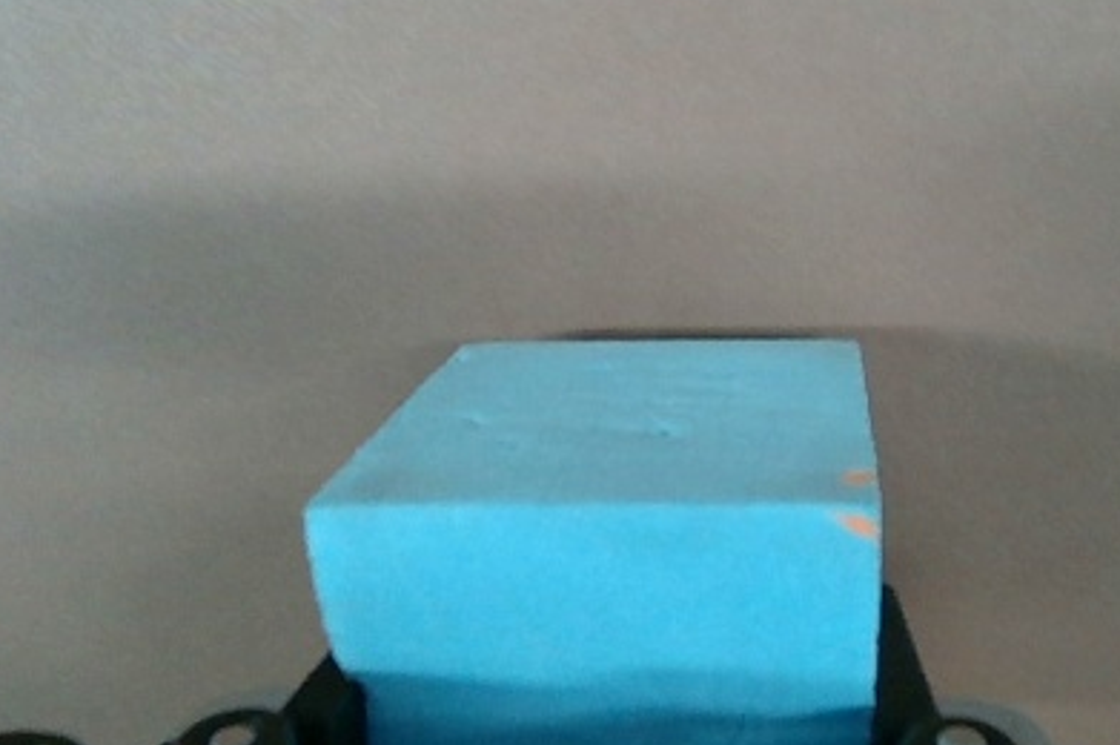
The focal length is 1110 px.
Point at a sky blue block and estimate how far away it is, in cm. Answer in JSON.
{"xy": [594, 563], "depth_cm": 11.5}
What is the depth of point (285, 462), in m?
0.196
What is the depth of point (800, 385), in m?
0.148
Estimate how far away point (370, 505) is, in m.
0.115
